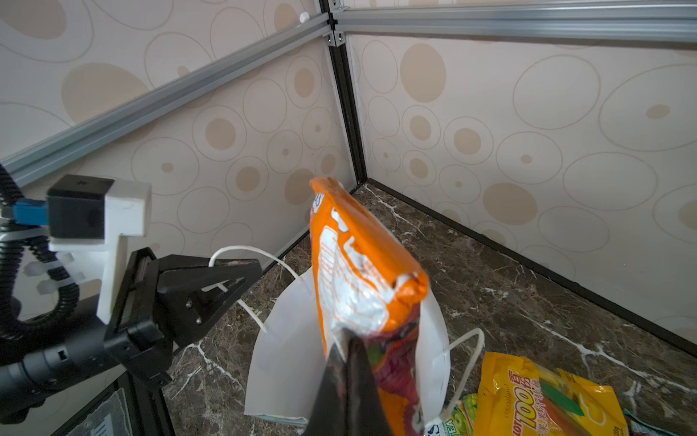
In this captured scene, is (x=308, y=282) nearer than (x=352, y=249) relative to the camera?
No

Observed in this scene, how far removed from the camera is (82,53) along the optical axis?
33.1 centimetres

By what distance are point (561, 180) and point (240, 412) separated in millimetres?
713

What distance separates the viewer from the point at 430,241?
618mm

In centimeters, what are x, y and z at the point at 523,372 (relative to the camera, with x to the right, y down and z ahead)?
(26.0, 21.8, 36.2)

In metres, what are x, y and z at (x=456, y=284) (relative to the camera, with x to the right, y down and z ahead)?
(0.241, 0.142, 0.539)

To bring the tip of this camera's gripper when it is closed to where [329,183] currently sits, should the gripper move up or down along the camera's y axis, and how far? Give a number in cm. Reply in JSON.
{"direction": "up", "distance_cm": 6.6}

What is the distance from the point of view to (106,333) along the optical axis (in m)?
0.16

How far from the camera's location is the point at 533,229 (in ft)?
1.70

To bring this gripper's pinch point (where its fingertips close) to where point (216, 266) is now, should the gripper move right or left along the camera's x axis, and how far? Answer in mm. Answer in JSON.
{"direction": "left", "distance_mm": 118}

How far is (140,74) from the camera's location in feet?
1.24

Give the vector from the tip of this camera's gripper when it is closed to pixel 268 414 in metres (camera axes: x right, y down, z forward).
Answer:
(-0.077, 0.131, 0.144)

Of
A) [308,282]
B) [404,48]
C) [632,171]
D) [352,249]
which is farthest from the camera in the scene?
[404,48]

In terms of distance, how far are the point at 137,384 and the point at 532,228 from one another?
3.011 feet

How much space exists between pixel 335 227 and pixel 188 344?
20.9 cm

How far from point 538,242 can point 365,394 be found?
618 mm

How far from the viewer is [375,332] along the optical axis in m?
0.08

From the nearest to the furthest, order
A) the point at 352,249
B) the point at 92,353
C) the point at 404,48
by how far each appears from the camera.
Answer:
the point at 352,249 → the point at 92,353 → the point at 404,48

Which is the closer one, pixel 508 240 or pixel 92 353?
pixel 92 353

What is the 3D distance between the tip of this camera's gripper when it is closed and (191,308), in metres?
0.18

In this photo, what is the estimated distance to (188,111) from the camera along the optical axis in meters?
0.44

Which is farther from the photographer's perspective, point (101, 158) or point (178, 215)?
point (178, 215)

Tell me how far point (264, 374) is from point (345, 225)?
247 millimetres

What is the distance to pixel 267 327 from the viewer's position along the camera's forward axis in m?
0.28

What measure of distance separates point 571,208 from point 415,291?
1.755 ft

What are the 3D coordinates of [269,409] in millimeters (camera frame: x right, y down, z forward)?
(-79, 182, 244)

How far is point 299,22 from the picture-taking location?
512mm
